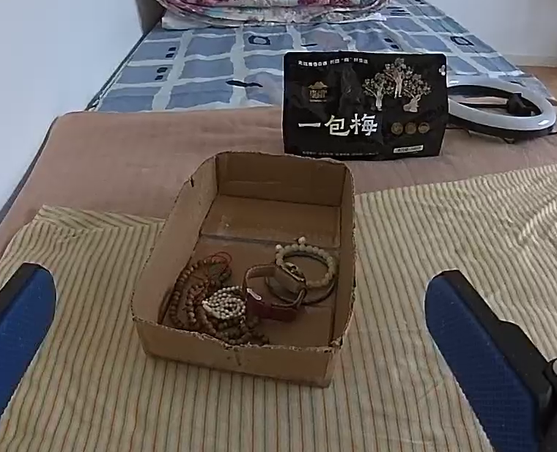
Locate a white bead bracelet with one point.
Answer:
[313, 253]

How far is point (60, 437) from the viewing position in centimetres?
30.9

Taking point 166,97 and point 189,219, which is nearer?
point 189,219

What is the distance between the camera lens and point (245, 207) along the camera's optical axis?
537 millimetres

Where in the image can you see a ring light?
(502, 113)

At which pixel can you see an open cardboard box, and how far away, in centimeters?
[311,187], 53.3 centimeters

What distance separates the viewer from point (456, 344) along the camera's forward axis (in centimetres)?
10.4

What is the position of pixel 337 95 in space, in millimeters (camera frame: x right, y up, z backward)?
(81, 173, -589)

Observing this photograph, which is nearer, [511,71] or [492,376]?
[492,376]

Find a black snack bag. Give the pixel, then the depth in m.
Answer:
(363, 106), 0.596 m

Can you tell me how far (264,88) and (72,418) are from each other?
2.259 ft

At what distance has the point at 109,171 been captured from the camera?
0.599 m

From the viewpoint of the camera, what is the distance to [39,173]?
0.588 metres

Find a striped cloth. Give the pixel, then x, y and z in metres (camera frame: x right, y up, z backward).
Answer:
(234, 450), at (-0.029, -0.175, -0.317)

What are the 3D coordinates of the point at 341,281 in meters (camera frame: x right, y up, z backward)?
(0.060, -0.054, -0.430)

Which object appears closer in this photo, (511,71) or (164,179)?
(164,179)

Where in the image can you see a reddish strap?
(271, 293)

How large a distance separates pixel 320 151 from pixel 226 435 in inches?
16.10

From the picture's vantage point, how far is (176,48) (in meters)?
1.085

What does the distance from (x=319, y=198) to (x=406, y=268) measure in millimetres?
139

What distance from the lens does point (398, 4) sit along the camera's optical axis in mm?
1491

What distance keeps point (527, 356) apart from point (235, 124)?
2.185 feet

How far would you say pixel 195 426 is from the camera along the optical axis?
331 mm
